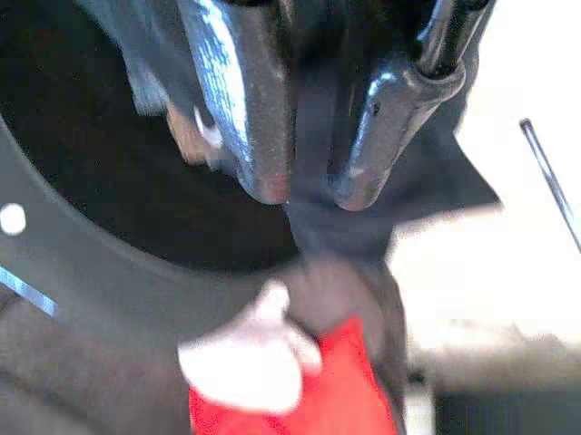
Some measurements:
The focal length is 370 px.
What's the camera's distance to the surface at column 448, row 69? Answer: 6.1 cm.
Less than 5 cm from the camera: is that where the surface at column 250, row 119 is? Answer: No.
Could you estimate how far the surface at column 368, row 165 is from the camera? Answer: 7.7 cm.
Report the point-to-point distance between the surface at column 368, row 165 and the surface at column 434, row 85. Answer: 2.1 cm.
The surface at column 242, row 129 to the surface at column 250, row 119, how far? Answer: 0.4 cm.
